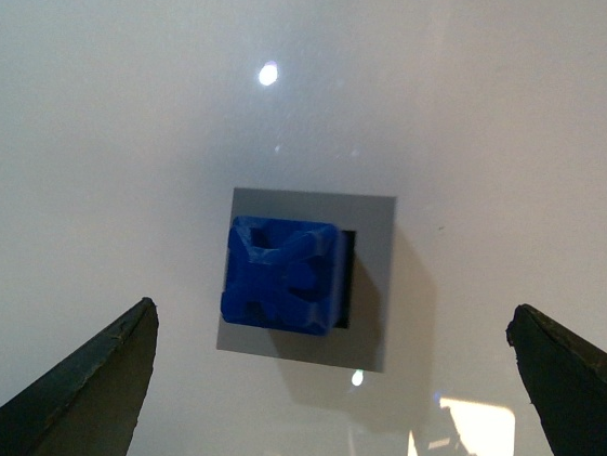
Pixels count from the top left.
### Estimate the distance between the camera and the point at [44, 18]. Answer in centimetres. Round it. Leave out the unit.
36

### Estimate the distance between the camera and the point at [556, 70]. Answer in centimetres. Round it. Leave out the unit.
28

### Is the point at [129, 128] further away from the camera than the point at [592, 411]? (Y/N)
Y

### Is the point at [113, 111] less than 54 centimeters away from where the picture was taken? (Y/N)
Y

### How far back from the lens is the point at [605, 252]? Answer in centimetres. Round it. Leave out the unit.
26

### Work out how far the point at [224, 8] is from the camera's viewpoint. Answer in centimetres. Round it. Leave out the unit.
33

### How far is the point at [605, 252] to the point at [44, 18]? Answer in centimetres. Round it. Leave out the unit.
46

